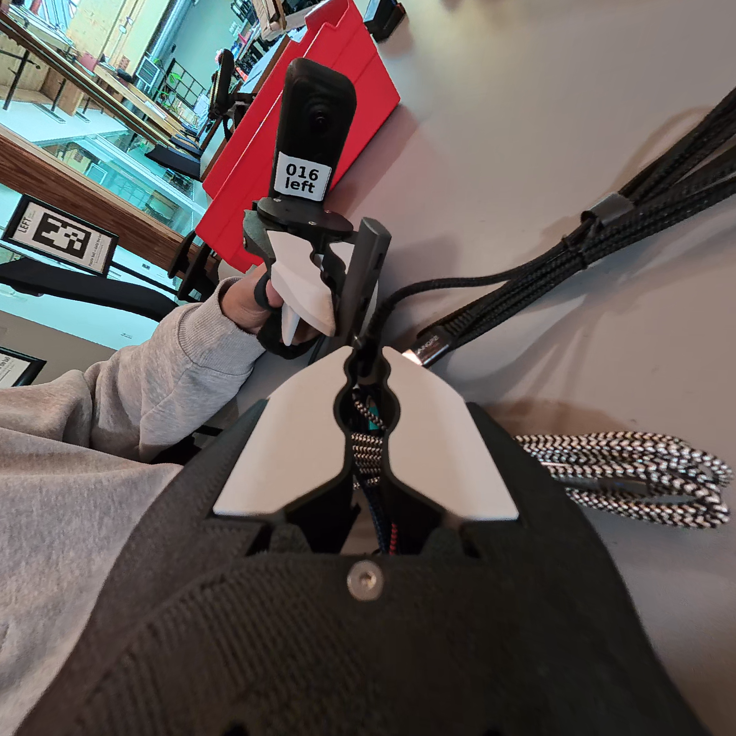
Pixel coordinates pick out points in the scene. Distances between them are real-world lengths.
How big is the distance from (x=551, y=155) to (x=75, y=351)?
4407 millimetres

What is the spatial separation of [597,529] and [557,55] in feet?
0.994

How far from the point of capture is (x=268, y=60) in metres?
1.443

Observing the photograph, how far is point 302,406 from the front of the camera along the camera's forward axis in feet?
0.306

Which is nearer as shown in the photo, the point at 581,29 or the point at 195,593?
the point at 195,593

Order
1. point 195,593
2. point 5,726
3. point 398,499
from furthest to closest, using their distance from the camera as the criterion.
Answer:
point 5,726
point 398,499
point 195,593

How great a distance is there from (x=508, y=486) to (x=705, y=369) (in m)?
0.098

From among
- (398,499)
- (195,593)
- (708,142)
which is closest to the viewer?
(195,593)

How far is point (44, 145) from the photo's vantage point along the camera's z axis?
13.823 feet

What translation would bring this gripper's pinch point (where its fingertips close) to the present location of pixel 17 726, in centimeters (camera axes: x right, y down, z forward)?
(-18.5, 19.6, 1.7)

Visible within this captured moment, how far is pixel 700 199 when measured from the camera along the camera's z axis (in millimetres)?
118

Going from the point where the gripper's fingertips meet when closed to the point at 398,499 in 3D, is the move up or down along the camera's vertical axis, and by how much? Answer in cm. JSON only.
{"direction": "down", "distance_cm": 3.8}

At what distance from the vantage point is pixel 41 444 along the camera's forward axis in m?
0.287

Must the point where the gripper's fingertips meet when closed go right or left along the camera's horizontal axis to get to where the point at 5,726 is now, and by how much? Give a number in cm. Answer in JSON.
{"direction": "left", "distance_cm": 19.0}

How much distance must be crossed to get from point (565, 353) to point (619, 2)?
0.245 metres

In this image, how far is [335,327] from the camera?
0.159 metres

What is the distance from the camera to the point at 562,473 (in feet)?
0.347

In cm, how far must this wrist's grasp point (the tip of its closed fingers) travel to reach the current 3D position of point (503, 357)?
7.3

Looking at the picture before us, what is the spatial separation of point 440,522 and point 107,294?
1299 millimetres

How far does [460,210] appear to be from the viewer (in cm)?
22.6

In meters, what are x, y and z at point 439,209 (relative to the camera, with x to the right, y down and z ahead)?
(0.056, -0.124, 0.242)

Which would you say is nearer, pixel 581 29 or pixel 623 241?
pixel 623 241

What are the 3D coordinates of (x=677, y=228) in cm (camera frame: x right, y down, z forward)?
(13.1, -5.9, 13.1)

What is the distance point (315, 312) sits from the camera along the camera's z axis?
0.162 meters

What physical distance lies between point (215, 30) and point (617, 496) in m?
7.080

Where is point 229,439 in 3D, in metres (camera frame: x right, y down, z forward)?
(-0.036, 0.019, 0.082)

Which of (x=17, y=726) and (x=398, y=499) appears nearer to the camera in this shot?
(x=398, y=499)
